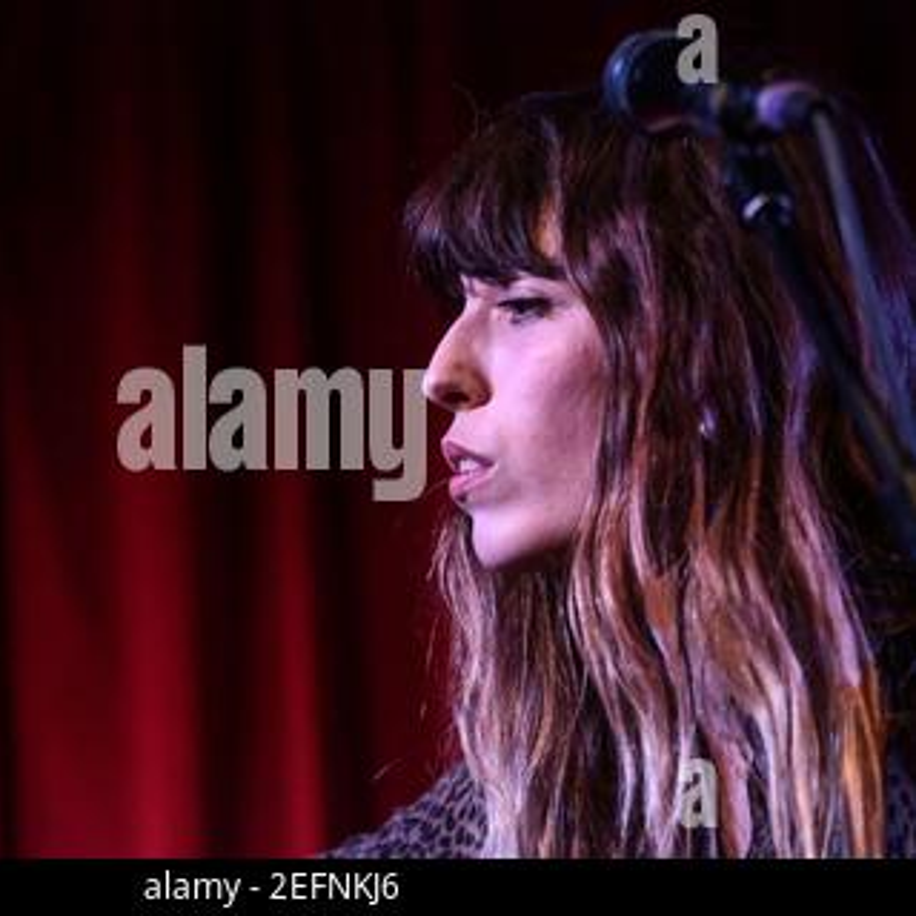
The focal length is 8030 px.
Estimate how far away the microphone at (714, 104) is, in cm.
300.4
